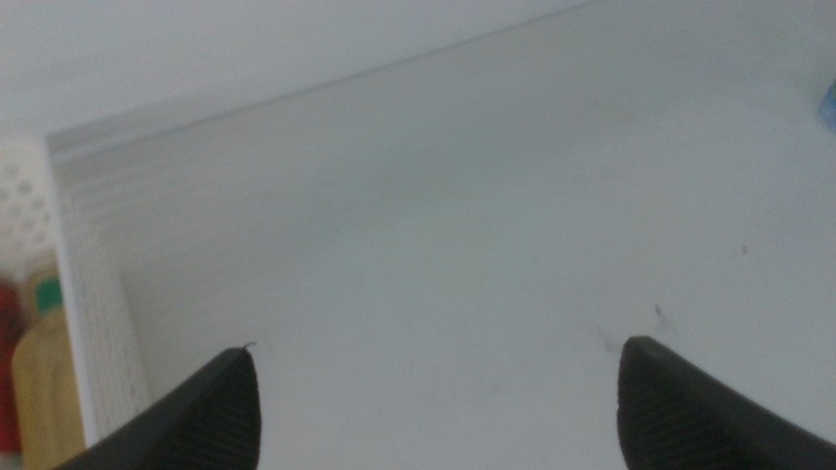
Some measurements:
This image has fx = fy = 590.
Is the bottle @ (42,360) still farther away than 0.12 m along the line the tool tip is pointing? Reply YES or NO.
YES.

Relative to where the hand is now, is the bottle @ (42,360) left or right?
Left.

